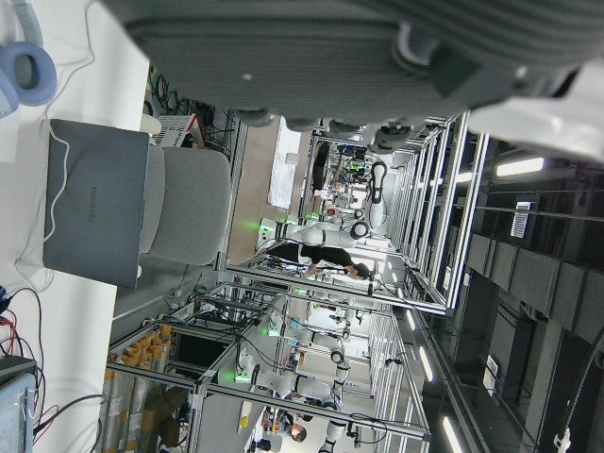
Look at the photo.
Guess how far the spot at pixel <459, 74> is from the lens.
0.088 meters

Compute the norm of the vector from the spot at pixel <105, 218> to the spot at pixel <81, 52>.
0.348 meters

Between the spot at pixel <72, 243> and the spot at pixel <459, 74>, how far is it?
0.947 meters

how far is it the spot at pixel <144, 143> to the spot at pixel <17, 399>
0.513 meters

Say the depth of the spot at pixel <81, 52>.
0.896 meters

